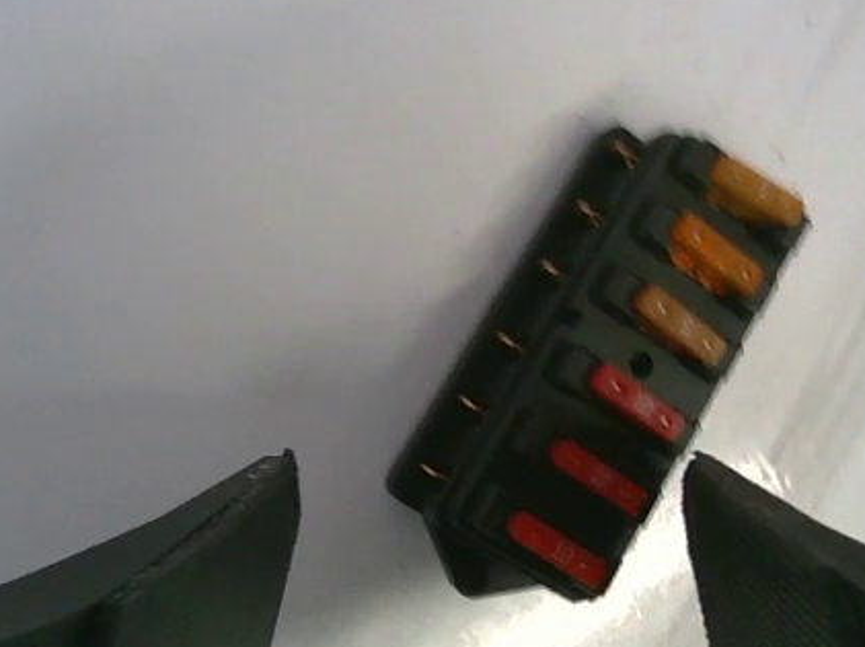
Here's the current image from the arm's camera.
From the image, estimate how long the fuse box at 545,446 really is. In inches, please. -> 4.1 inches
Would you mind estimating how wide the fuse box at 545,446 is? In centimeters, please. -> 4.9 centimeters
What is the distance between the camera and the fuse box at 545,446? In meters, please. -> 0.149 meters
